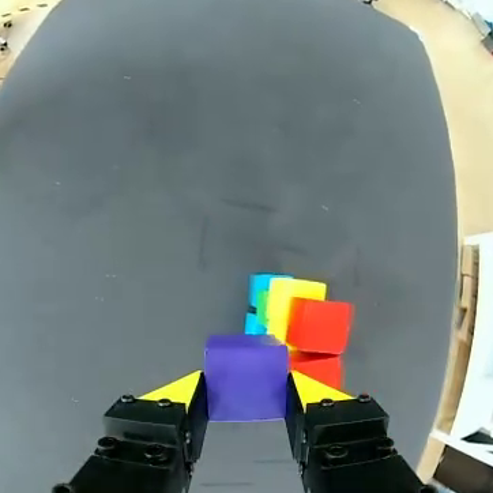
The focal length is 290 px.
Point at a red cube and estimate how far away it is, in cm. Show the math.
Position in the image: (319, 327)
Edges: (316, 351), (321, 301)
Size in the image = sqrt((321 - 316)^2 + (351 - 301)^2) = 50 px
Actual size: about 2.9 cm
Distance from the camera = focal length * actual size / size in the image = 290 * 2.9 / 50 = 16.8 cm
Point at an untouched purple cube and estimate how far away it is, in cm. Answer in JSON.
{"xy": [245, 365], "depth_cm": 10.8}
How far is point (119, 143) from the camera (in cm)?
24.7
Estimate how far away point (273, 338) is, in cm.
12.5
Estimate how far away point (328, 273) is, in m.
0.291
